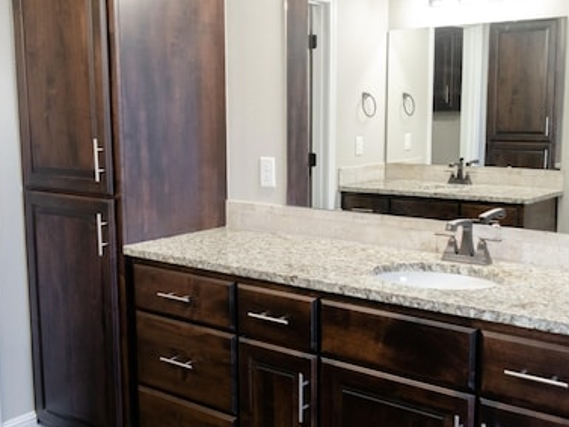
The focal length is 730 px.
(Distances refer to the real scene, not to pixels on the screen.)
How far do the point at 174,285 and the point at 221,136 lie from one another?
2.44 ft

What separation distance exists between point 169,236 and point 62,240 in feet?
1.35

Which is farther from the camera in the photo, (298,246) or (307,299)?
(298,246)

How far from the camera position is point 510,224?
237 centimetres

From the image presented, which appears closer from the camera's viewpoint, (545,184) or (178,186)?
(545,184)

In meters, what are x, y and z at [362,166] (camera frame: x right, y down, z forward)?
(0.29, -0.17, 2.69)

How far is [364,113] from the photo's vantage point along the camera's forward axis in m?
2.68

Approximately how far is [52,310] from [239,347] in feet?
3.13

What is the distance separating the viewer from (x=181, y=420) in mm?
2569

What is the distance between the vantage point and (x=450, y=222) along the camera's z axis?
2354 millimetres

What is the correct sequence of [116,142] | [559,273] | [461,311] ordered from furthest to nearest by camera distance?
[116,142] → [559,273] → [461,311]

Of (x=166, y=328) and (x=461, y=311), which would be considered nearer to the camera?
(x=461, y=311)

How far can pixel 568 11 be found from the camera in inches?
85.5

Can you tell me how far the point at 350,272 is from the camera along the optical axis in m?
2.22

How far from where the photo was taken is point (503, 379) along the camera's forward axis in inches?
71.6

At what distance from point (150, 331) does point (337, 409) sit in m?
0.82

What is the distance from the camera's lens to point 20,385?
118 inches

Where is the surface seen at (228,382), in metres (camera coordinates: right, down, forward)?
(-0.18, 0.56, 2.40)

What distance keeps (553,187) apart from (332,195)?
2.73 feet

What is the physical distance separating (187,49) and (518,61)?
1.23 m

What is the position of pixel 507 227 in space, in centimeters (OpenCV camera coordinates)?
(73, 4, 237)

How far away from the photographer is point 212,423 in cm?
247

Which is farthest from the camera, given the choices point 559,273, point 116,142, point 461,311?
point 116,142
